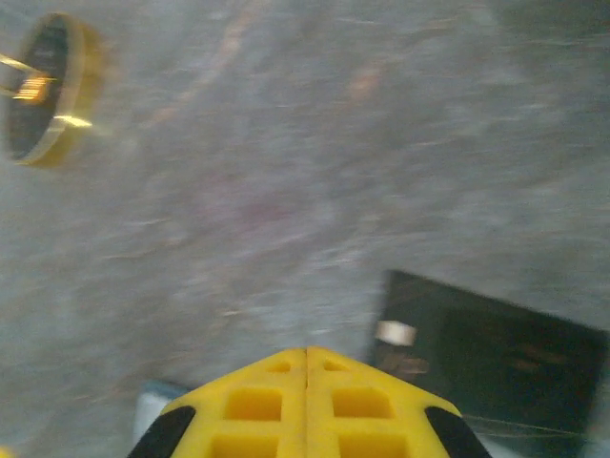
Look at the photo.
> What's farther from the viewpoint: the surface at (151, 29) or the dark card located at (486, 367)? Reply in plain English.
From the camera's viewpoint, the farther of the surface at (151, 29) and the dark card located at (486, 367) is the surface at (151, 29).
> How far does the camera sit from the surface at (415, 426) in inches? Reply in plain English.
From the lens, the surface at (415, 426) is about 2.3 inches away.
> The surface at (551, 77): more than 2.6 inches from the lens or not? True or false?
true
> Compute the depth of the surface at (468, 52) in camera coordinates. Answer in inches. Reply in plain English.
The camera sees the surface at (468, 52) at a depth of 6.6 inches.
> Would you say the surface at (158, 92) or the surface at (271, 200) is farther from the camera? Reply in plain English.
Measured from the camera, the farther of the surface at (158, 92) and the surface at (271, 200) is the surface at (158, 92).
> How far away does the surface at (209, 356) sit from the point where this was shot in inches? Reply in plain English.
Looking through the camera, the surface at (209, 356) is about 8.9 inches away.
